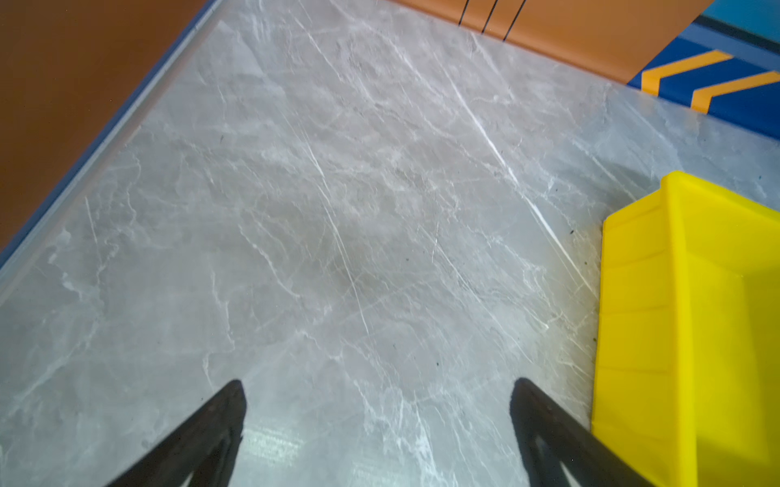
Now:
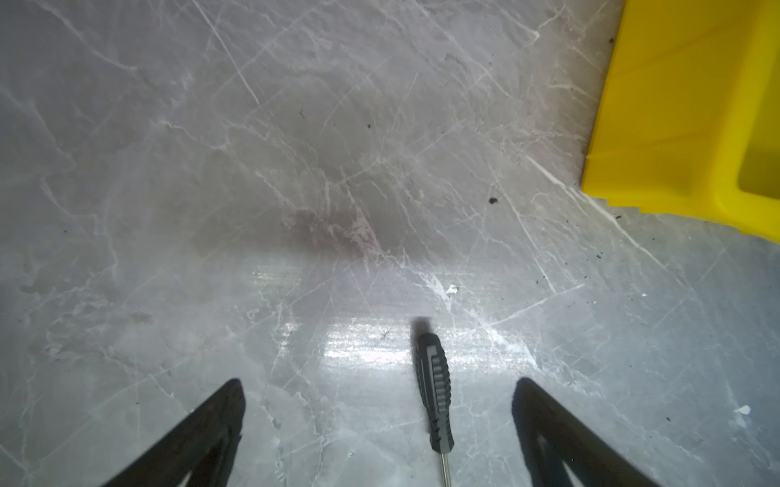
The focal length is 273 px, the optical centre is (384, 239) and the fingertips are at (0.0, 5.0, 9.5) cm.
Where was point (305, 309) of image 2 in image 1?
out of view
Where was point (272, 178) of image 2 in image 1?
[364, 388]
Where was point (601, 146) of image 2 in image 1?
[602, 418]
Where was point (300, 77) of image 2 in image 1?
[398, 322]
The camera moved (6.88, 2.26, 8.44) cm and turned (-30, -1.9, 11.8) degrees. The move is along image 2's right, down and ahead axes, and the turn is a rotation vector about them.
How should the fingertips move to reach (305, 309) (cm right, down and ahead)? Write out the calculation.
Same point in image 1: out of view, so can't triangulate
Depth ≈ 17.2 cm
Right of the camera ≈ -5.0 cm
Down from the camera ≈ 4.1 cm
From the fingertips = (right, down, depth) − fingertips = (-5.0, 4.1, 17.2) − (0.0, 5.0, 9.5) = (-5.0, -0.9, 7.7) cm
Between the fingers? no
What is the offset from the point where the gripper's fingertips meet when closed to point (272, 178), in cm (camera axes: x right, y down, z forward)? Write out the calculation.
Same point in image 1: (364, 388)
Lens distortion: small
Corrected for the turn = (364, 388) rotated by (30, 1.9, -11.8) degrees = (388, 233)
Disparity in x = 388 − 272 = 116 px
Pixels from centre = 388 − 384 = 4 px
Depth = (focal length × move right − pixels from centre × move ahead) ÷ disparity = (273 × 6.88 − 4 × 8.44) ÷ 116 = (1878.24 − 33.76) ÷ 116 = 1844.48 ÷ 116 = 15.9 cm
Right of the camera ≈ -6.5 cm
Down from the camera ≈ -3.3 cm
From the fingertips = (right, down, depth) − fingertips = (-6.5, -3.3, 15.9) − (0.0, 5.0, 9.5) = (-6.5, -8.3, 6.4) cm
Between the fingers? no
